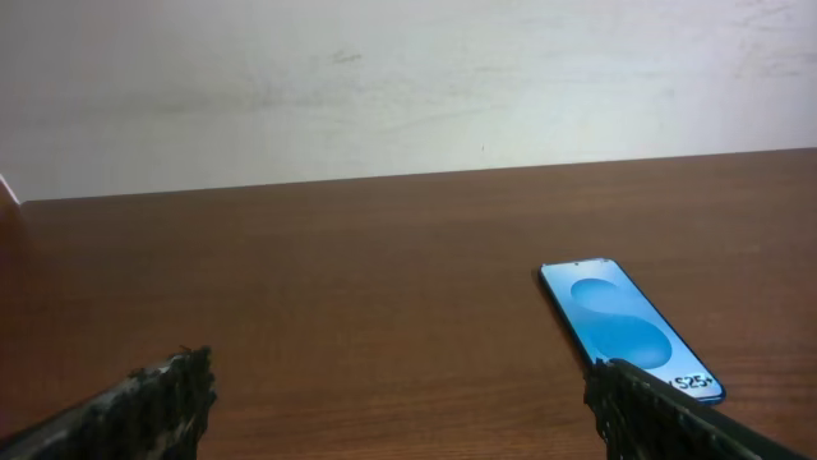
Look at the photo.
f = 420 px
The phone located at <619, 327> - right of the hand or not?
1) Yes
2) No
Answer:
1) Yes
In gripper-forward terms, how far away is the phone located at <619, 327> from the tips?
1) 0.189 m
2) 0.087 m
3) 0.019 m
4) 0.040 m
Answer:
1) 0.189 m
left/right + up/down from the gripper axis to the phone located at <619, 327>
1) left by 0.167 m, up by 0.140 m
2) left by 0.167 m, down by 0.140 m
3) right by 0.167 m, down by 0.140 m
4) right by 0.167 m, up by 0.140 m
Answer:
3) right by 0.167 m, down by 0.140 m
